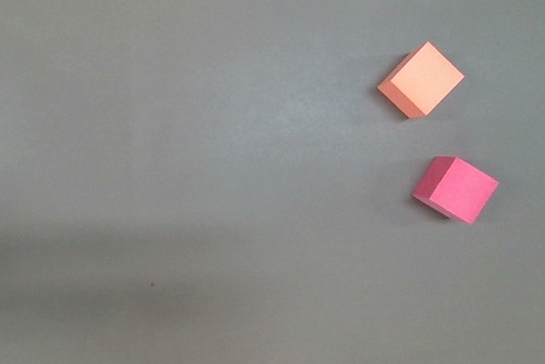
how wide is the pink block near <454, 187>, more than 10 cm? no
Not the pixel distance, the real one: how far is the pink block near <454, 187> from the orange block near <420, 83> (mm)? 129 mm
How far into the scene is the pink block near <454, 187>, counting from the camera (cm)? 57.4 cm
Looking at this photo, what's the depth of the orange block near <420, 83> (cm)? 56.0 cm
